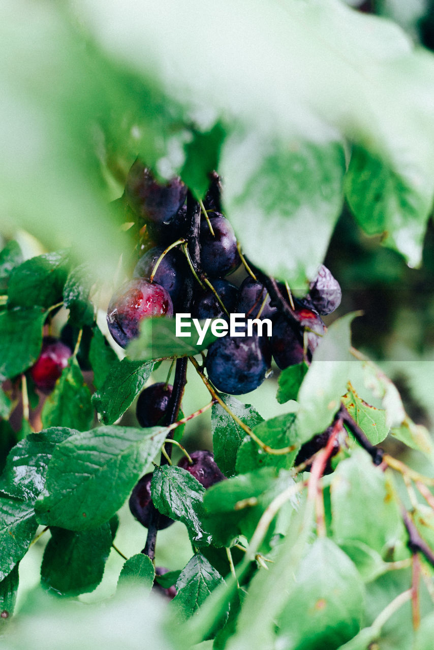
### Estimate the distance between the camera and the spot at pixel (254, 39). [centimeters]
Roughly 13 centimetres

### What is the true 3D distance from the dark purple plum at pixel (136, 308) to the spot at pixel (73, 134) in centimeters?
Roughly 12 centimetres

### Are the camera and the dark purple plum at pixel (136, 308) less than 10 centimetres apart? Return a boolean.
False

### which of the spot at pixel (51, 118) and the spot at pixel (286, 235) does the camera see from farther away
The spot at pixel (286, 235)

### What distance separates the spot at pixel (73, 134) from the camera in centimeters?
Roughly 12 centimetres

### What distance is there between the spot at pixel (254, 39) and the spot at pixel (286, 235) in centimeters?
Roughly 5 centimetres

